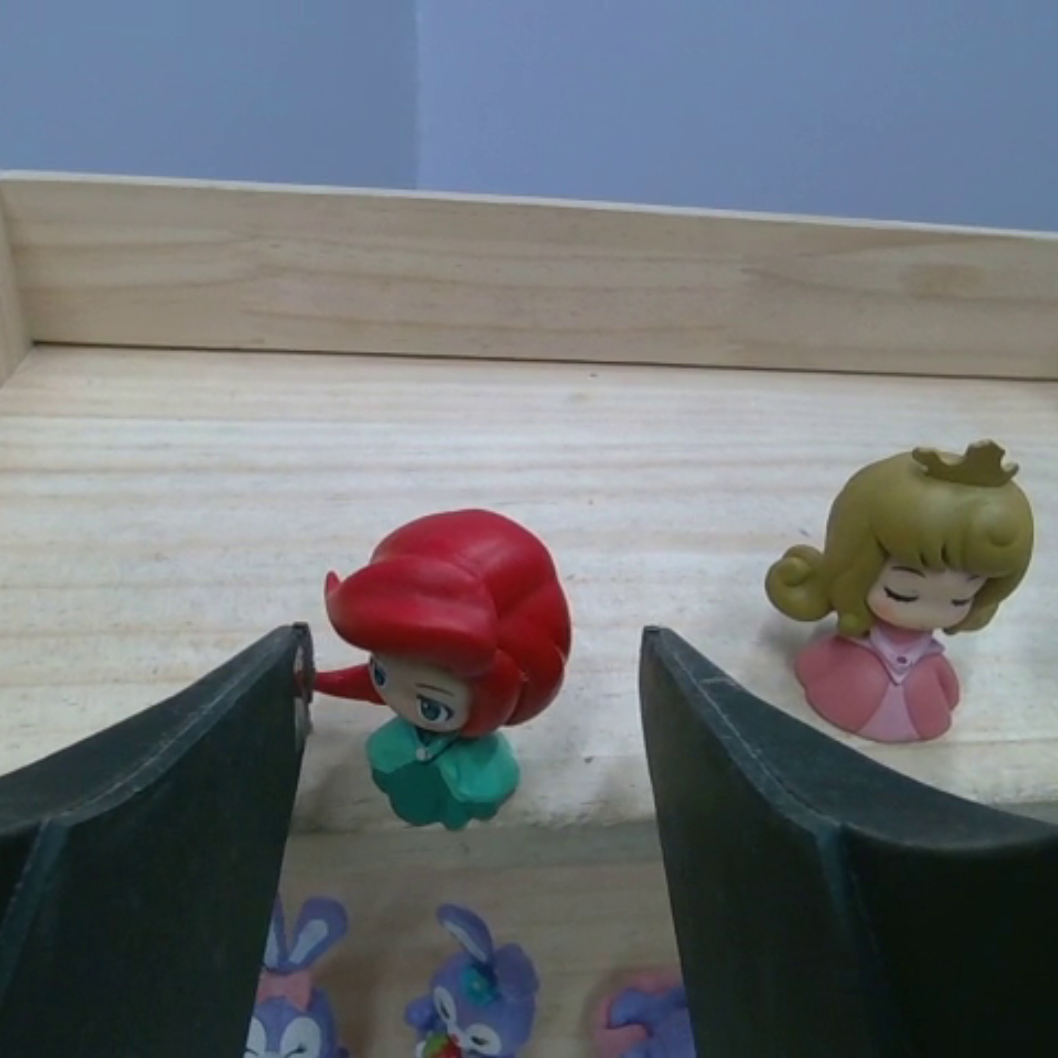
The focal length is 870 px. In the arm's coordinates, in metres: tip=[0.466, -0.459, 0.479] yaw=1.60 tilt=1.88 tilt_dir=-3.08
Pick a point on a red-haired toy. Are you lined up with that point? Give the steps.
Red-haired toy: at (450, 664)
Going straight down, the gripper lands at: (473, 648)
Error right in the image ≈ -0.004 m
Error up in the image ≈ -0.026 m
Image right, in the arm's axes = (cos(yaw), sin(yaw)) = (cos(1.60), sin(1.60)) = (-0.029, 1.000)
Image up, in the arm's axes = (-sin(yaw), cos(yaw)) = (-1.000, -0.029)
Move = error right × image right + error up × image up = -0.004 × (-0.029, 1.000) + (-0.026) × (-1.000, -0.029) = (0.026, -0.003) m
New position = tip + move = (0.466, -0.459) + (0.026, -0.003) = (0.492, -0.462) m
Length of the move = √(0.026² + (-0.003)²) = 0.026 m
Lined up (within 0.02 m)? 0.026 ≥ 0.02, so no
